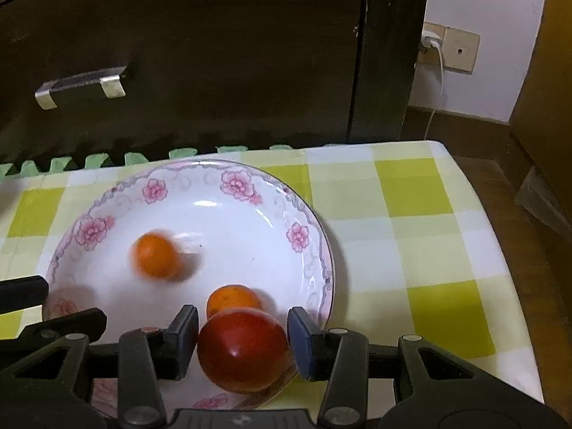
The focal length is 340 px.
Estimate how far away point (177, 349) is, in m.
0.099
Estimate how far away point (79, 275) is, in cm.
21.7
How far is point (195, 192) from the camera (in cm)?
24.9
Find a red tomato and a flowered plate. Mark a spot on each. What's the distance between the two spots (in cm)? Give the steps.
Red tomato: pixel (242, 343), depth ≈ 12.0 cm
Flowered plate: pixel (239, 225), depth ≈ 23.6 cm
Gap across the image ≈ 4.6 cm
Depth gap = 23.6 - 12.0 = 11.6 cm
Total distance = √(gap across the image² + depth gap²) = √(4.6² + 11.6²) = 12.5 cm
